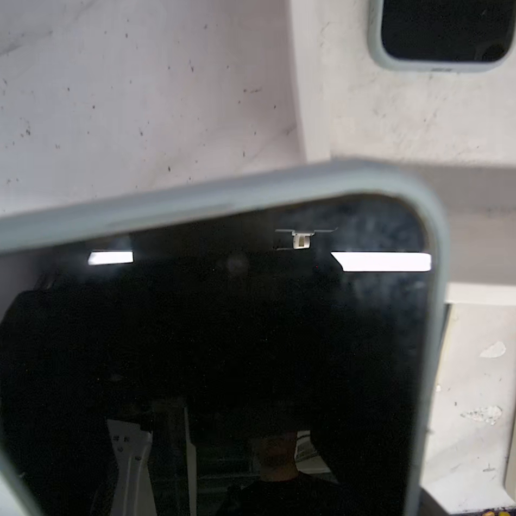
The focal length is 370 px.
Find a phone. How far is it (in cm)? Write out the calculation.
Pixel: (442, 24)
Opposite edges: (370, 24), (515, 24)
Apparent size = 515 − 370 = 145 px
Actual size ≈ 7.3 cm
Depth = focal length × actual size / apparent size = 370 × 7.3 / 145 = 18.6 cm
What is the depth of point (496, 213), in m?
0.217
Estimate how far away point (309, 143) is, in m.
0.121
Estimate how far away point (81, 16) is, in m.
0.171
